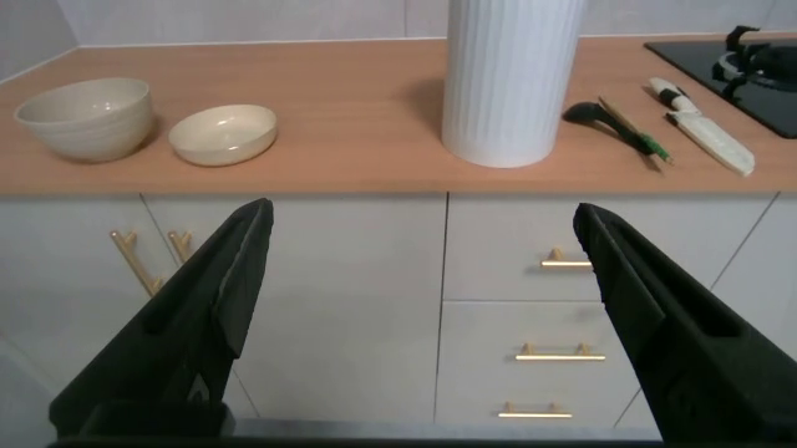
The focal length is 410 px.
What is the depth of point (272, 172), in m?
0.487
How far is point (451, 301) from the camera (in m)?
0.627
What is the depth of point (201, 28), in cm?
92.6
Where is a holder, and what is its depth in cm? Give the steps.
Pixel: (511, 75)
Edge pixels: (445, 78), (567, 85)
Span in pixels = √((567 - 445)² + (85 - 78)²) = 122 px
Actual span ≈ 13.3 cm
Distance = focal length × actual span / span in pixels = 410 × 13.3 / 122 = 44.7 cm
